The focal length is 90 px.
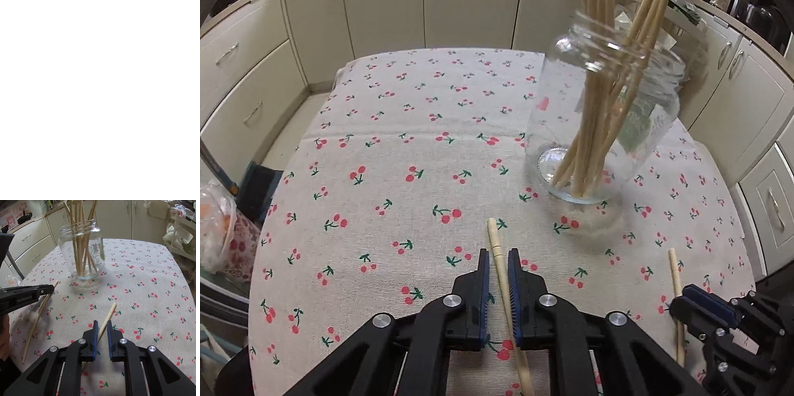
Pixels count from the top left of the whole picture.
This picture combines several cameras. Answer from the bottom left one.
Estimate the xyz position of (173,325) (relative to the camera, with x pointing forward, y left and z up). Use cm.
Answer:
(10.3, -11.8, -4.3)

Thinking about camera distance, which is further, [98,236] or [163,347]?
[98,236]

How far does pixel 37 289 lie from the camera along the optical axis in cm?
11.1

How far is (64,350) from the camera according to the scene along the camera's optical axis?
67mm

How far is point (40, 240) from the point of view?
91.6 cm

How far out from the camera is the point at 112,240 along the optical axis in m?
0.32

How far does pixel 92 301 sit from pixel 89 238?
107 mm

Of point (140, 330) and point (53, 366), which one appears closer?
point (53, 366)

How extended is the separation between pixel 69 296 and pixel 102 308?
0.227ft

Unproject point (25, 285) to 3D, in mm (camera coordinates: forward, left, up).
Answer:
(234, 237, 45)

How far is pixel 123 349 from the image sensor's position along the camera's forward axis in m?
0.07

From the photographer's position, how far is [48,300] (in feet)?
0.58

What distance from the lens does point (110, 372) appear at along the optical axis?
0.09 meters

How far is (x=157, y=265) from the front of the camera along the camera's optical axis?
0.20 m

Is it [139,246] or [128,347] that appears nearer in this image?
[128,347]

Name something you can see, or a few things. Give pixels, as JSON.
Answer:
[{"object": "glass jar", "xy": [82, 253]}]

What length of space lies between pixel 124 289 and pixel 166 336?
0.11 meters

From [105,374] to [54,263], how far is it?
1.078ft
